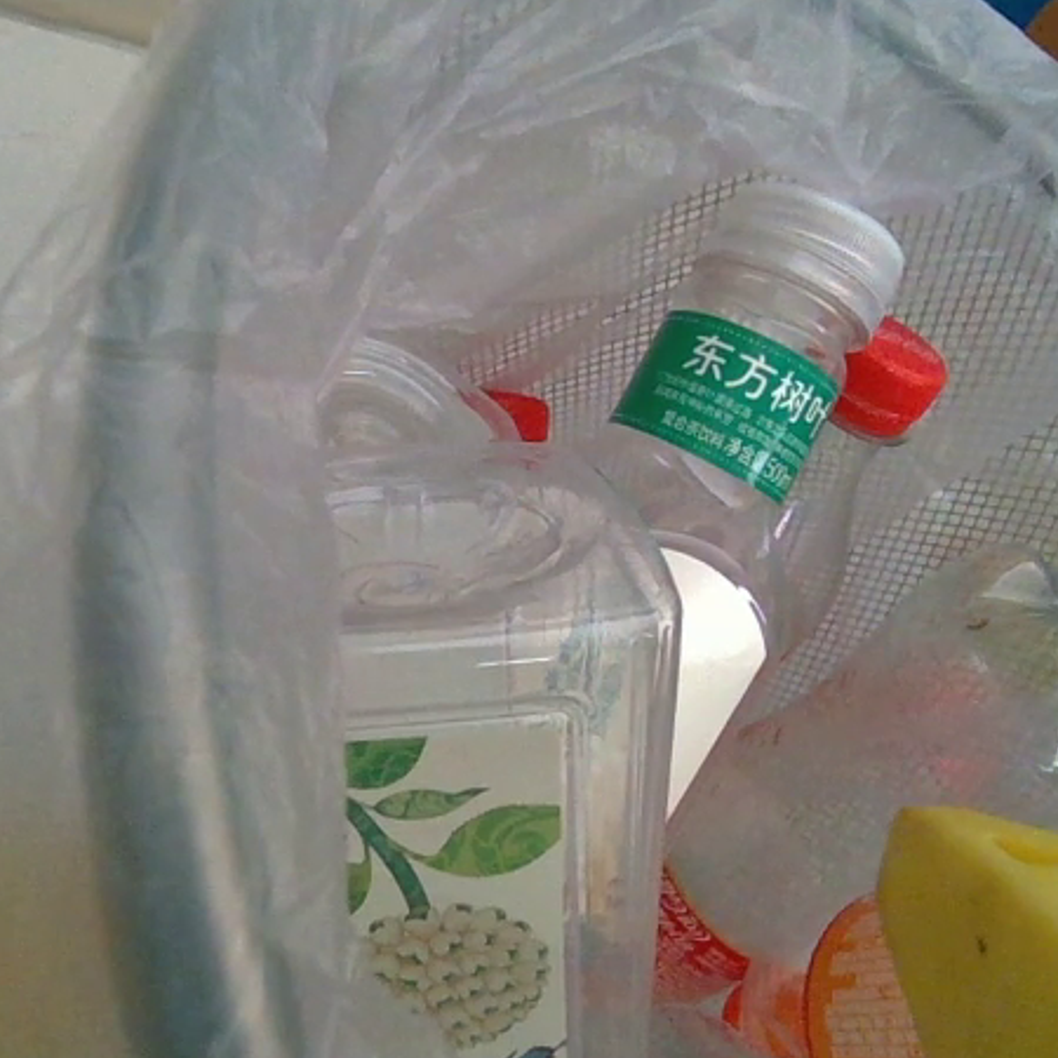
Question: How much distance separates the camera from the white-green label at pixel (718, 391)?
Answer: ~7.2 in

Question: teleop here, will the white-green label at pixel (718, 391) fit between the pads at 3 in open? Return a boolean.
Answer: true

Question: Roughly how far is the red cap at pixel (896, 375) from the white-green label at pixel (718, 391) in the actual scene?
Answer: ~1.7 in

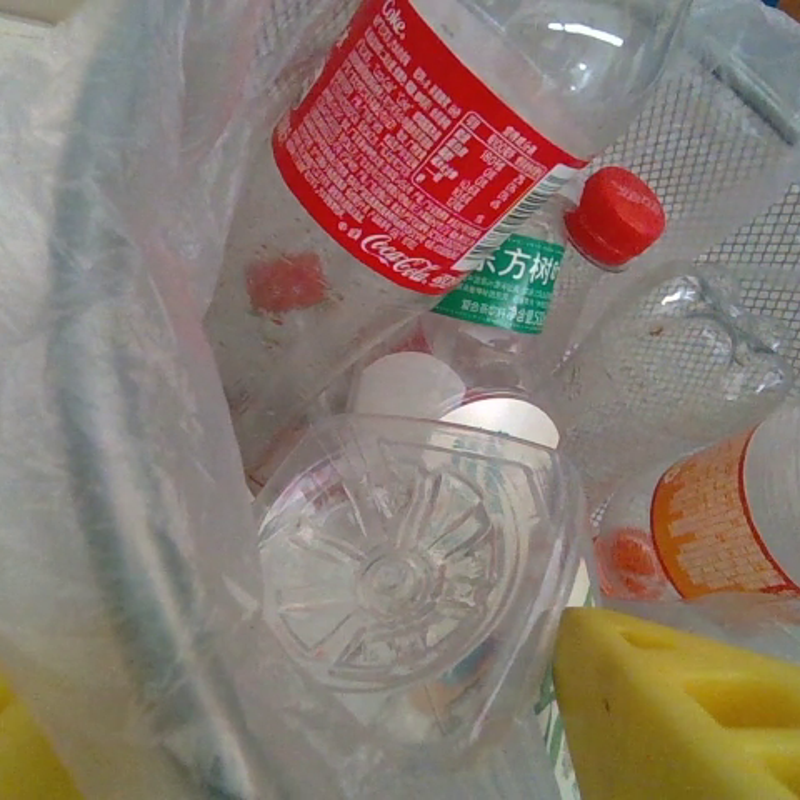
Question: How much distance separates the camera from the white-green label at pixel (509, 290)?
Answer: ~7.8 in

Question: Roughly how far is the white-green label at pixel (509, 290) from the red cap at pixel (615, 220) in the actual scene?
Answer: ~1.9 in

